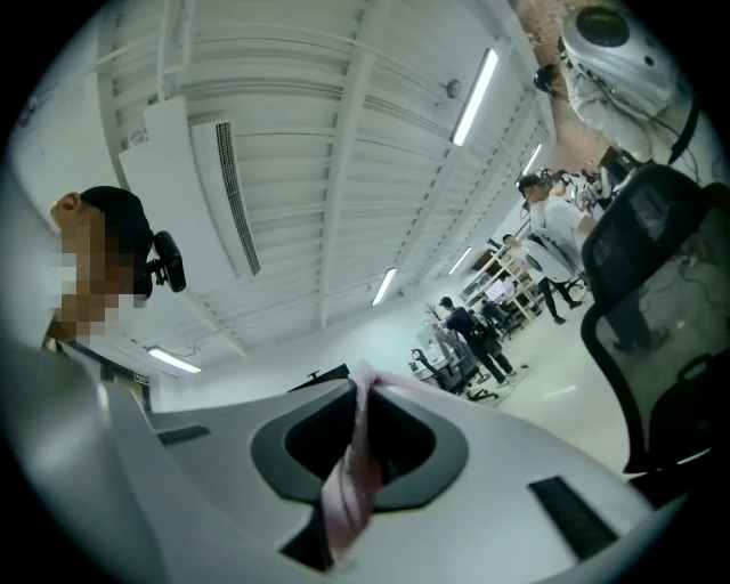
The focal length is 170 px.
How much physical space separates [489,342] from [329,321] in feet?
10.73

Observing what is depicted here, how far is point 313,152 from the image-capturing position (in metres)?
1.27

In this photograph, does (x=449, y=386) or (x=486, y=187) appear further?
(x=486, y=187)

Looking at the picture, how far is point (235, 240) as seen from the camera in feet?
4.02

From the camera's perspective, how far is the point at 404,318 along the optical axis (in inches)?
183.60

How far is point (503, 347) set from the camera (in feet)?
9.96

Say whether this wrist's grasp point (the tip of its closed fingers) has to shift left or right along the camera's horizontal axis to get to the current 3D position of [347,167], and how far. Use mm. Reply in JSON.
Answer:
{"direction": "left", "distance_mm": 159}

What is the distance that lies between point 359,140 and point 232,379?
4.43 m

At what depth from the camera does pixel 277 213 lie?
1.56 metres

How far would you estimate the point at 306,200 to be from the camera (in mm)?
1625

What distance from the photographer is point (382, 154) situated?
1.61 m

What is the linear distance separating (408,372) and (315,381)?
216.2cm

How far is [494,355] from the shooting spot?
202.5 centimetres

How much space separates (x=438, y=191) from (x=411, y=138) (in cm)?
102.9

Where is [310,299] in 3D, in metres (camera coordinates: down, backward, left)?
(0.182, -3.094, 1.008)

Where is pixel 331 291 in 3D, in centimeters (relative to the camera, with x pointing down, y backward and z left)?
(3.6, -323.6, 64.8)

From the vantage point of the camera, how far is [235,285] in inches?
74.84

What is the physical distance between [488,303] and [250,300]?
15.865ft

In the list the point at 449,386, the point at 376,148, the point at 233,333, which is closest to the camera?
the point at 376,148

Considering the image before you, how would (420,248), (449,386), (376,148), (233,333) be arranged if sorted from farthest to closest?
(420,248), (233,333), (449,386), (376,148)

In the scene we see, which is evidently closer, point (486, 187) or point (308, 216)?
point (308, 216)

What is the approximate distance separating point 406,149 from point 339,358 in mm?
3887

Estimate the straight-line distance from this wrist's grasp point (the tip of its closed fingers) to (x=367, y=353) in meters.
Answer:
4.01

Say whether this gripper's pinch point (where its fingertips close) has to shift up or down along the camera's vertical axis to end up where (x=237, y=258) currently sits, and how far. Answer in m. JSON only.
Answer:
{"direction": "up", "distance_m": 0.345}

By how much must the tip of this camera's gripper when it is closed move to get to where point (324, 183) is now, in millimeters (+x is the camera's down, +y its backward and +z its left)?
(-1145, -1466, 410)

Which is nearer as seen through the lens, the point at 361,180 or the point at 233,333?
the point at 361,180

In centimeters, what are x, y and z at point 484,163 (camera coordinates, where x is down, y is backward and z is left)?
(-248.5, -253.2, -234.2)
